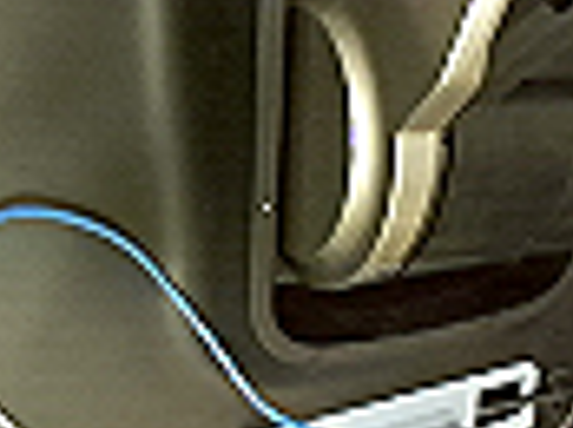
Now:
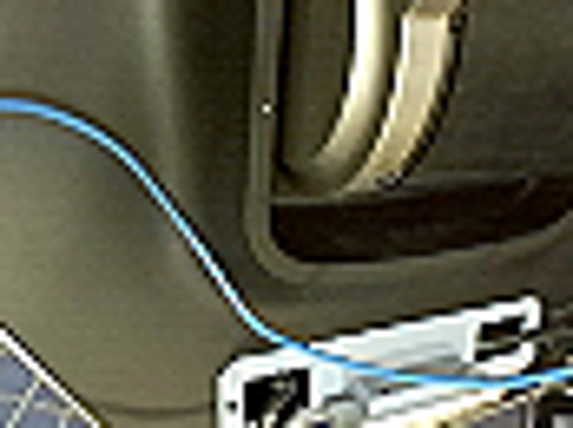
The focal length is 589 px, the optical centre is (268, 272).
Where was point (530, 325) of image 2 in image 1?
[528, 390]
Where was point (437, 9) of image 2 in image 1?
[429, 126]
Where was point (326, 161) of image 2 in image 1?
[327, 255]
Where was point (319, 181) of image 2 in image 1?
[321, 272]
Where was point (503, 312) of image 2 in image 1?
[501, 378]
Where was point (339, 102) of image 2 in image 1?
[339, 206]
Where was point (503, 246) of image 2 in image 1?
[498, 319]
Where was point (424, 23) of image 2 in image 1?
[417, 138]
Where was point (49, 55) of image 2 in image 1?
[60, 162]
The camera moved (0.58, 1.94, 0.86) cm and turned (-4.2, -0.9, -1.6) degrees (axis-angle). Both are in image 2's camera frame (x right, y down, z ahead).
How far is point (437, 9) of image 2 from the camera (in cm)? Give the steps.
Match in image 1: (429, 126)
Lens distortion: small
With the camera's turn undone = (429, 126) rotated by (4.2, 0.9, 1.6) degrees = (447, 83)
Parallax in y = 83 - 9 = 74 px
Pixels from centre = 83 - 272 = -189 px
Depth = (focal length * move down - pixels from centre * move ahead) / parallax = (589 * 1.94 - (-189) * 0.86) / 74 = (1142.66 - (-162.54)) / 74 = 1305.2 / 74 = 17.6 cm
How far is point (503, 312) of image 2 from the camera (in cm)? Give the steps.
Match in image 1: (501, 378)
Lens distortion: small
With the camera's turn undone = (501, 378) rotated by (4.2, 0.9, 1.6) degrees = (507, 341)
Parallax in y = 341 - 312 = 29 px
Pixels from centre = 341 - 272 = 69 px
Depth = (focal length * move down - pixels from centre * move ahead) / parallax = (589 * 1.94 - 69 * 0.86) / 29 = (1142.66 - 59.34) / 29 = 1083.32 / 29 = 37.4 cm
